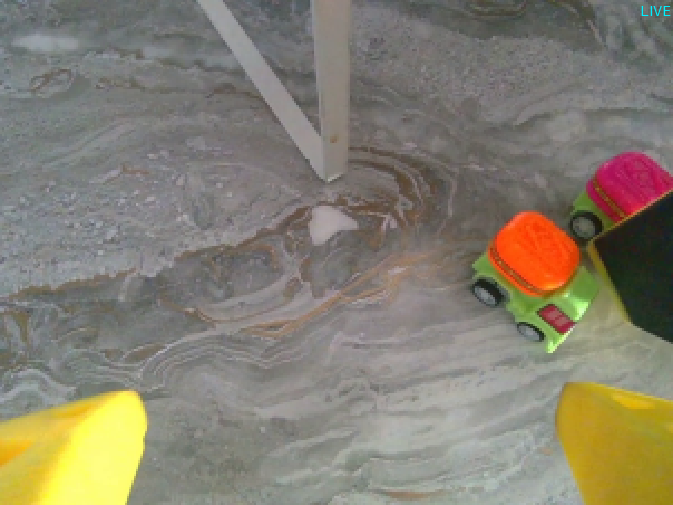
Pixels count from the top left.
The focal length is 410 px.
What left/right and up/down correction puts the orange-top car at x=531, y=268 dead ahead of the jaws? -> right by 66 millimetres, up by 3 millimetres
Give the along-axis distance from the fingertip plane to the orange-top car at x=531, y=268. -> 63 millimetres
